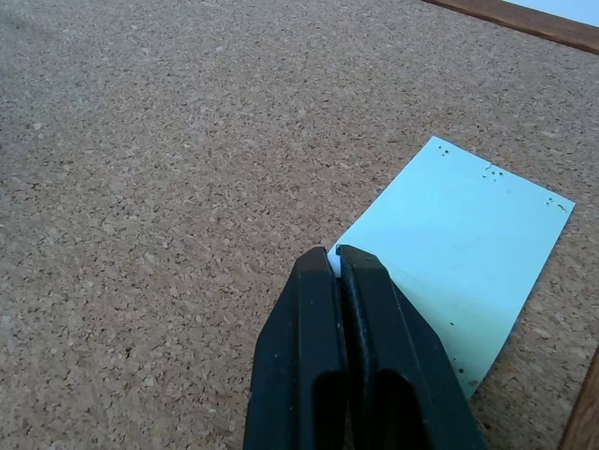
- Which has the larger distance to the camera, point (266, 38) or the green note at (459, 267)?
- point (266, 38)
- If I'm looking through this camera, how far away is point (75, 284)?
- 4.2 inches
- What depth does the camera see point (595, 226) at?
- 4.4 inches
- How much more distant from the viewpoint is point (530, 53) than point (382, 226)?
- 1.9 inches
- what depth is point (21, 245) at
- 4.6 inches
